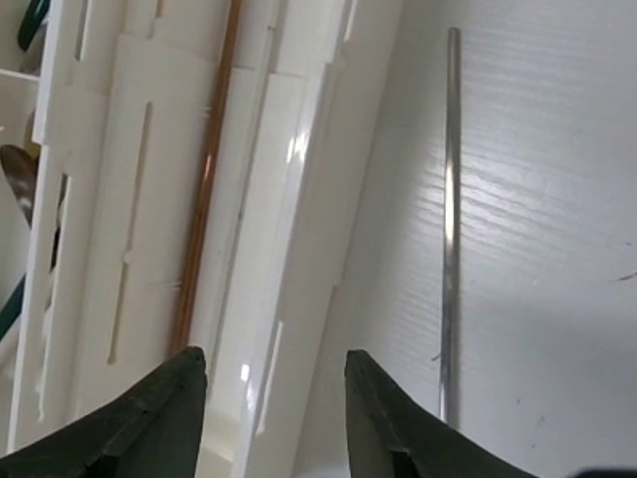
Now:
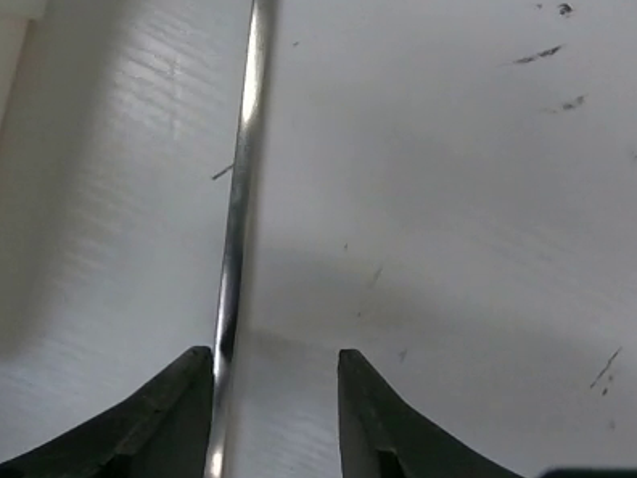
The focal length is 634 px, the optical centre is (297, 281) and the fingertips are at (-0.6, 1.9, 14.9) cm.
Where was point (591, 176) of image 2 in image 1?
out of view
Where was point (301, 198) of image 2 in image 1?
[484, 373]
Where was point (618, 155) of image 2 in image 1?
out of view
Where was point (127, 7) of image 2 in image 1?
[382, 271]
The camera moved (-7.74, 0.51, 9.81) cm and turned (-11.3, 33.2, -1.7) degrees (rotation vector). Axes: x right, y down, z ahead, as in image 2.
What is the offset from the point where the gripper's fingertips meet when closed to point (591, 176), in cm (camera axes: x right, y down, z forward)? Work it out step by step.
Match in image 1: out of view, so can't triangulate
Depth ≈ 15.8 cm
Right of the camera = (x − centre x) × depth / focal length = (591 − 297) × 15.8 / 634 = 7.3 cm
Down from the camera = (y − centre y) × depth / focal length = (176 − 281) × 15.8 / 634 = -2.6 cm
Offset = (right, down, depth) − fingertips = (7.3, -2.6, 15.8) − (-0.6, 1.9, 14.9) = (7.9, -4.5, 0.9) cm
If I closed now, would that point be between the fingertips? no
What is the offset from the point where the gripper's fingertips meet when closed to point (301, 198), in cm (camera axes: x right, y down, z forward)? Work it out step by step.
Match in image 1: (484, 373)
Lens distortion: small
Without the rotation = (484, 373) rotated by (11.3, -33.2, 1.7) degrees = (104, 244)
Disparity in x = 104 − 301 = -197 px
Pixels from centre = 104 − 297 = -193 px
Depth = (focal length × move right − pixels from centre × move ahead) / disparity = (634 × (-7.74) − (-193) × 9.81) / (-197) = (-4907.16 − (-1893.33)) / (-197) = -3013.83 / (-197) = 15.3 cm
Right of the camera = (x − centre x) × depth / focal length = (301 − 297) × 15.3 / 634 = 0.1 cm
Down from the camera = (y − centre y) × depth / focal length = (198 − 281) × 15.3 / 634 = -2.0 cm
Offset = (right, down, depth) − fingertips = (0.1, -2.0, 15.3) − (-0.6, 1.9, 14.9) = (0.7, -3.9, 0.4) cm
If I closed now, would that point be between the fingertips? no
